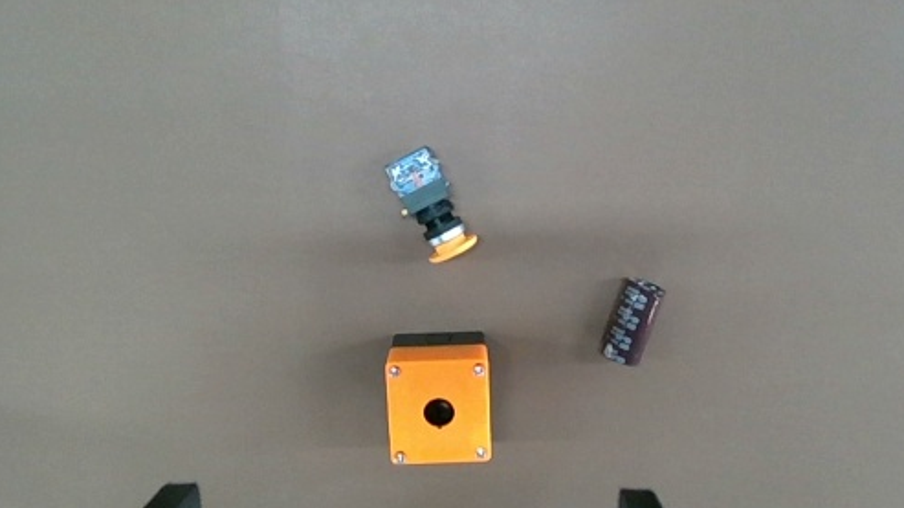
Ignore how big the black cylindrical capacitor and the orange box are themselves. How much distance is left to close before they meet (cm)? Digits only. 9.0
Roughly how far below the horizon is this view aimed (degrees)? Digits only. 77
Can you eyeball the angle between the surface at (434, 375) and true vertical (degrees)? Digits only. 83
